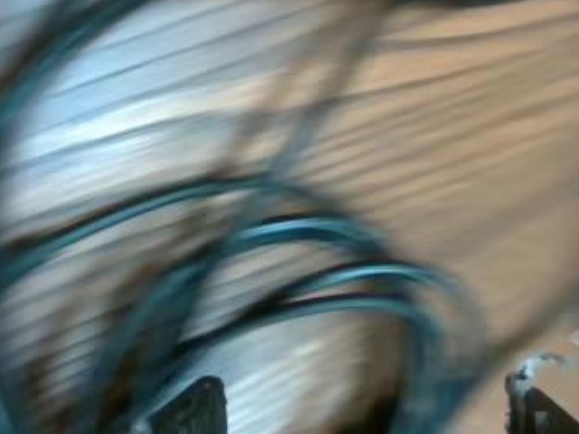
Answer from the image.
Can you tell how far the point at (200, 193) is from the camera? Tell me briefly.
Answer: From the viewpoint of this photo, the point at (200, 193) is 15.5 centimetres away.
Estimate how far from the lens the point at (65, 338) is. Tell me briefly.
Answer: Seen from the camera, the point at (65, 338) lies at a depth of 14.7 centimetres.
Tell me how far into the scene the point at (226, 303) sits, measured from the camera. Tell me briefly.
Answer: The point at (226, 303) lies at roughly 16.5 centimetres from the camera.
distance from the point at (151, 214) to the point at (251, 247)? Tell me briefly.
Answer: The Euclidean distance from the point at (151, 214) to the point at (251, 247) measures 2.9 centimetres.
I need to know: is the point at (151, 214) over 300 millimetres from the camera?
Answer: No.
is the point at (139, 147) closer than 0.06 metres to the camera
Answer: No.
